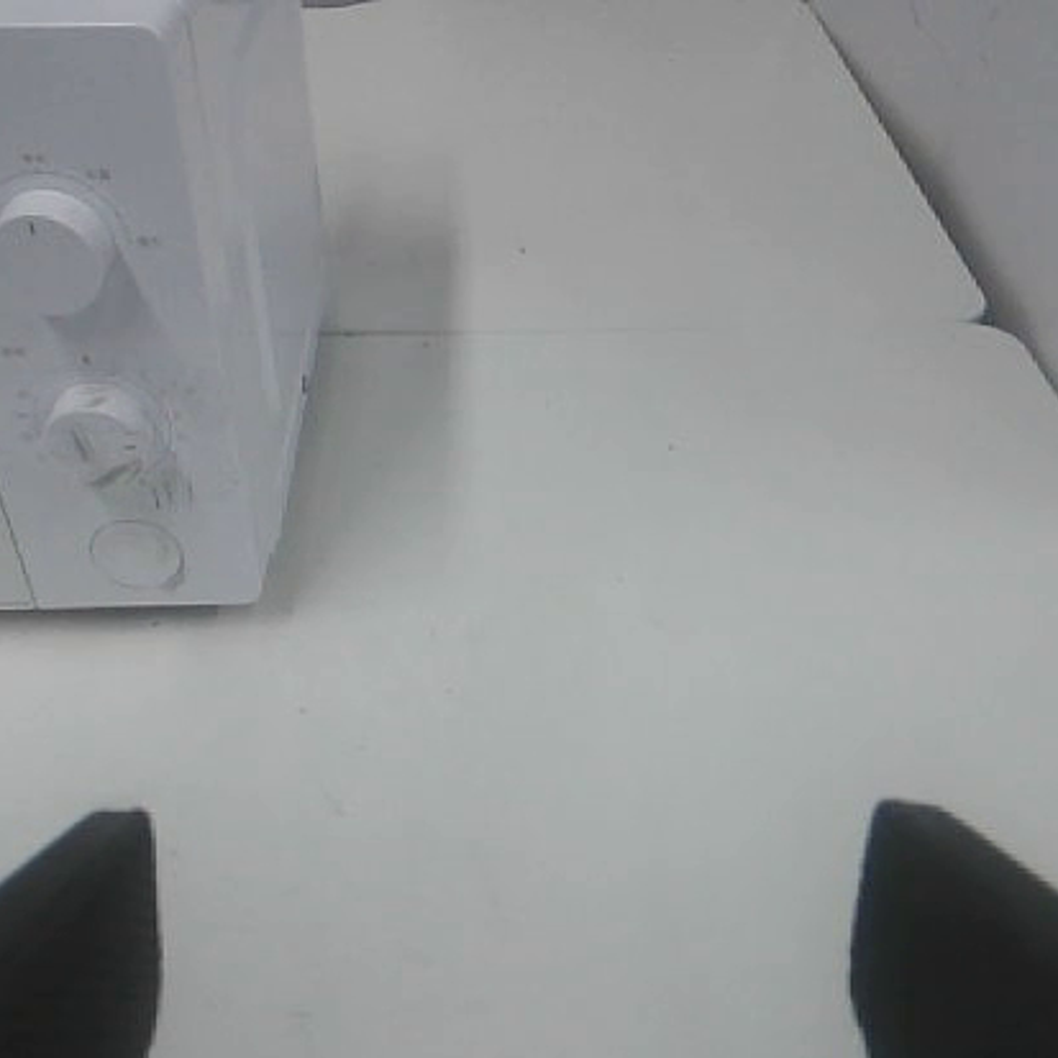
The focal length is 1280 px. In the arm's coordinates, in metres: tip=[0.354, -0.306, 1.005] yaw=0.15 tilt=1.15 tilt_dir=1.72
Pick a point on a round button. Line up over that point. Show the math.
Round button: pixel (137, 552)
Spot straight below the gripper: below the image
Offset right in the image ≈ -0.138 m
Offset up in the image ≈ 0.306 m
Image right, in the arm's axes = (cos(yaw), sin(yaw)) = (cos(0.15), sin(0.15)) = (0.989, 0.149)
Image up, in the arm's axes = (-sin(yaw), cos(yaw)) = (-0.149, 0.989)
Move = offset right · image right + offset up · image up = -0.138 · (0.989, 0.149) + 0.306 · (-0.149, 0.989) = (-0.182, 0.282) m
New position = tip + move = (0.354, -0.306) + (-0.182, 0.282) = (0.172, -0.024) m
Distance to move = √((-0.182)² + 0.282²) = 0.336 m
Lined up to begin with (within 0.02 m)? 0.336 ≥ 0.02, so no
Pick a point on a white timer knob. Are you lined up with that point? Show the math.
White timer knob: pixel (52, 244)
Spot straight below the gripper: below the image
Offset right in the image ≈ -0.137 m
Offset up in the image ≈ 0.298 m
Image right, in the arm's axes = (cos(yaw), sin(yaw)) = (cos(0.15), sin(0.15)) = (0.989, 0.149)
Image up, in the arm's axes = (-sin(yaw), cos(yaw)) = (-0.149, 0.989)
Move = offset right · image right + offset up · image up = -0.137 · (0.989, 0.149) + 0.298 · (-0.149, 0.989) = (-0.180, 0.274) m
New position = tip + move = (0.354, -0.306) + (-0.180, 0.274) = (0.174, -0.032) m
Distance to move = √((-0.180)² + 0.274²) = 0.328 m
Lined up (within 0.02 m)? 0.328 ≥ 0.02, so no
